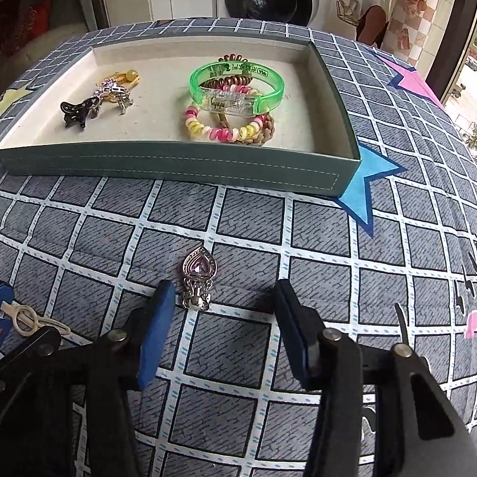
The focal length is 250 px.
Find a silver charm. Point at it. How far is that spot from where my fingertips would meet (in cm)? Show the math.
Where the fingertips would meet: pixel (224, 293), depth ≈ 12.9 cm
Silver charm: pixel (199, 268), depth ≈ 13.0 cm
Ahead = object depth − fingertip depth = 13.0 − 12.9 = 0.1 cm
Right of the fingertips ≈ -1.3 cm
Down from the fingertips ≈ -1.3 cm
Distance = √(ahead² + right² + down²) = √(0.1² + (-1.3)² + (-1.3)²) = 1.8 cm
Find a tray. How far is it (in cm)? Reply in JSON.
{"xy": [312, 155], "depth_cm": 12.5}
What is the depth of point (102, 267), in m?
0.13
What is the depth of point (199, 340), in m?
0.11
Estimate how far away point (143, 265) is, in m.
0.13
